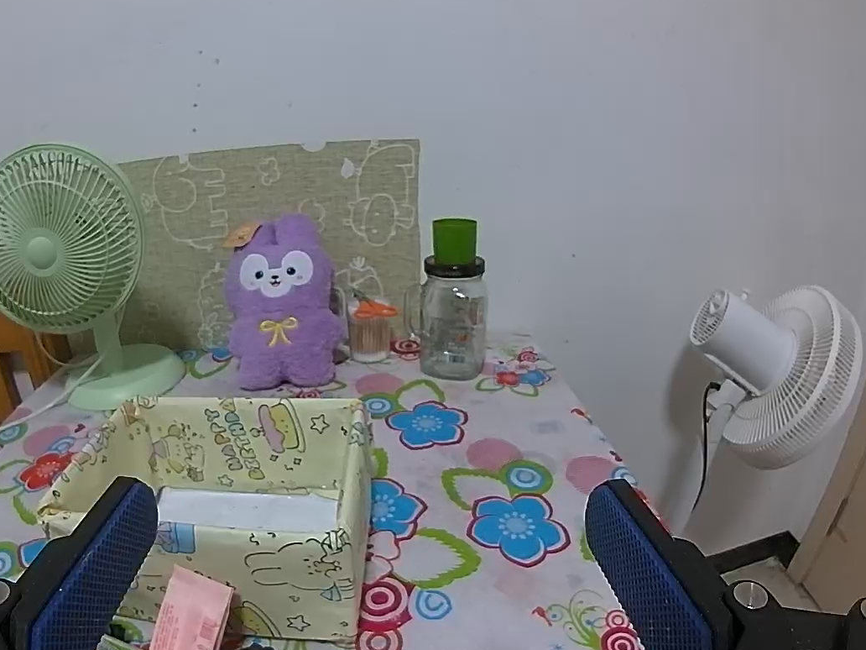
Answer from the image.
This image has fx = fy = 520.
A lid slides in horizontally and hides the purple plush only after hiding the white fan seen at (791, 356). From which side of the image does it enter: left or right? right
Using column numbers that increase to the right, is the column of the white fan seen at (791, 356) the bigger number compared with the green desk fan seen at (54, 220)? yes
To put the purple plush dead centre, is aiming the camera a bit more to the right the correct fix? no
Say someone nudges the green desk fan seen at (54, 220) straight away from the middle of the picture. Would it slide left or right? left
